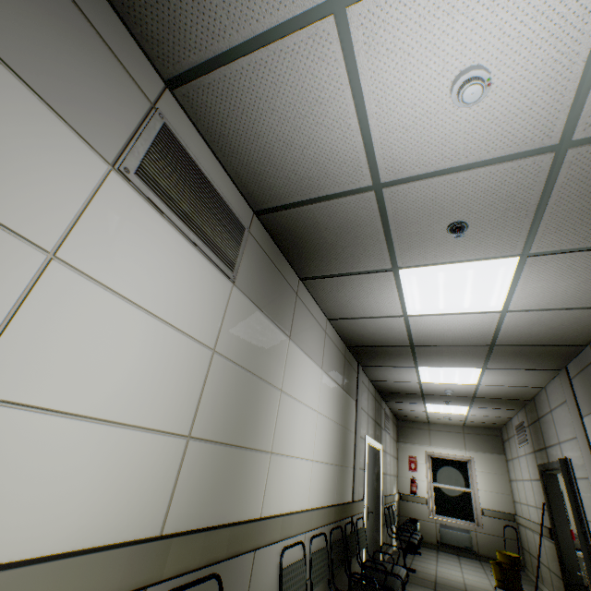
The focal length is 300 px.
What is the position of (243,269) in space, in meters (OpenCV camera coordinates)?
(-0.40, -0.20, 2.24)

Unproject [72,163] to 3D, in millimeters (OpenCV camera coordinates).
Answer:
(-893, -527, 1183)

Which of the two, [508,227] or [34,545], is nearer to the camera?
[34,545]

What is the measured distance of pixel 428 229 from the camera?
2.31 meters

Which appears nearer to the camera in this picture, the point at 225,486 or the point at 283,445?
the point at 225,486

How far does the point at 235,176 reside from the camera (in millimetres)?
2135

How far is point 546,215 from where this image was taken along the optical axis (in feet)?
6.70

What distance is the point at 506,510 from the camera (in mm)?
8086

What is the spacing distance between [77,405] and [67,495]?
31 cm

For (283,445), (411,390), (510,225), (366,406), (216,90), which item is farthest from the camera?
(411,390)

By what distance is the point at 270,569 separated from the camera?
89.3 inches

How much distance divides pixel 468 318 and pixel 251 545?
306cm

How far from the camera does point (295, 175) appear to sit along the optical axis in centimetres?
205

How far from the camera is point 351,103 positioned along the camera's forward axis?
1599 mm

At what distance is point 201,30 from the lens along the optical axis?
1.41m

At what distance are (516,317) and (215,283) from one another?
10.7ft

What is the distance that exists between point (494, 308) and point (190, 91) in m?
3.37

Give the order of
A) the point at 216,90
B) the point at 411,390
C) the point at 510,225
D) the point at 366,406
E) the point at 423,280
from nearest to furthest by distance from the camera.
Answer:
1. the point at 216,90
2. the point at 510,225
3. the point at 423,280
4. the point at 366,406
5. the point at 411,390

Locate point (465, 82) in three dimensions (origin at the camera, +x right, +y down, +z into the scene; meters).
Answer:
(0.80, -1.00, 1.39)

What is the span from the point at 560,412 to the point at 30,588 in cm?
620

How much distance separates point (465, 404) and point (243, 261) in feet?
23.2

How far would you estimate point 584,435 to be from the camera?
12.6ft

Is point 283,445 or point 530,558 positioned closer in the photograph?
point 283,445
